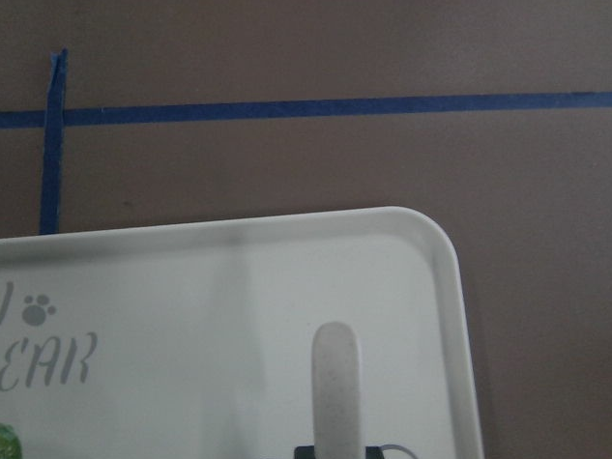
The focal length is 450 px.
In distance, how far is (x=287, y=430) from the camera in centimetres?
21.8

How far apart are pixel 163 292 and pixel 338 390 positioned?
120 mm

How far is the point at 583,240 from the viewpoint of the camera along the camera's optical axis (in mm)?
248

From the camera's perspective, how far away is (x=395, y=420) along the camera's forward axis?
222 mm

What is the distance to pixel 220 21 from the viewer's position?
10.34 inches

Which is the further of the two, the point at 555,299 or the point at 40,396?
the point at 555,299

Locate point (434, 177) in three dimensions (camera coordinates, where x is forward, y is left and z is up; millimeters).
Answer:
(251, -72, 29)

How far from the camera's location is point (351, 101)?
0.26m

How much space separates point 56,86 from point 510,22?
26.7cm

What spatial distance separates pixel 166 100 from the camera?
251mm

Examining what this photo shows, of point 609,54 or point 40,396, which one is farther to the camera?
point 609,54

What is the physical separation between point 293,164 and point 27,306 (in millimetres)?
153

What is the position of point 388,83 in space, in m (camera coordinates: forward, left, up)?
(0.260, -0.047, 0.084)

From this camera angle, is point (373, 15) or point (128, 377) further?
point (373, 15)

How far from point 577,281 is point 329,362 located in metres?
0.17

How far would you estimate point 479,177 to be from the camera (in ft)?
0.83

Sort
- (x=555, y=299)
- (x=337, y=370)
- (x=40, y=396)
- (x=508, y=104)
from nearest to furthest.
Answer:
(x=337, y=370)
(x=40, y=396)
(x=555, y=299)
(x=508, y=104)

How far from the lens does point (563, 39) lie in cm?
27.2

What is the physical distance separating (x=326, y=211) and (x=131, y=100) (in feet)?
0.41

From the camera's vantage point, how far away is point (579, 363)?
0.769 ft

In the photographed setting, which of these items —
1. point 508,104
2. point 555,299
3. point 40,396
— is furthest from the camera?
point 508,104

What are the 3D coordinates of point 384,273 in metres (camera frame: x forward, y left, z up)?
(0.236, -0.041, -0.023)

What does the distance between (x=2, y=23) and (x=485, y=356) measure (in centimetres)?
32.4
